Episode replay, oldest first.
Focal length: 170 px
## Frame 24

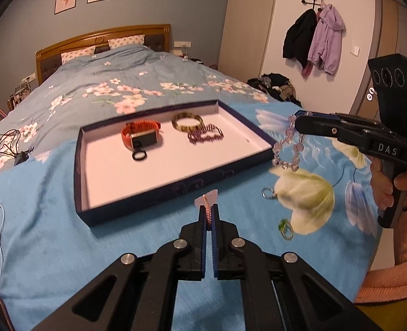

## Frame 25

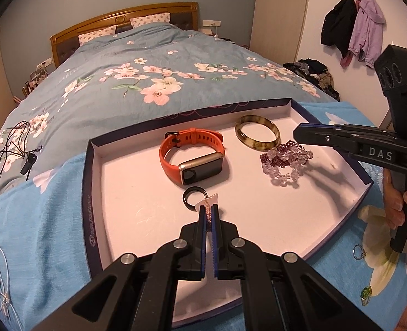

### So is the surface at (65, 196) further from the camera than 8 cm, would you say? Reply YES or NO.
YES

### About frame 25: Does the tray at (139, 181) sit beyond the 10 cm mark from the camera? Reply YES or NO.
YES

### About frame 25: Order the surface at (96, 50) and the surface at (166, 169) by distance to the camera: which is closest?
the surface at (166, 169)

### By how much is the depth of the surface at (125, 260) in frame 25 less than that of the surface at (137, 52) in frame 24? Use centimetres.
132.7 cm

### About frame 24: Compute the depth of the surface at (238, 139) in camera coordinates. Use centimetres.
30.8 cm

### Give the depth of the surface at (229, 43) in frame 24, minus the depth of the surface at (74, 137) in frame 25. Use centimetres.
173.9 cm

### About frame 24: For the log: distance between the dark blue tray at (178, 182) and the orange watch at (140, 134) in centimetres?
11.4 cm

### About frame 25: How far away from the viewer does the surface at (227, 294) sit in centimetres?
10.0 cm

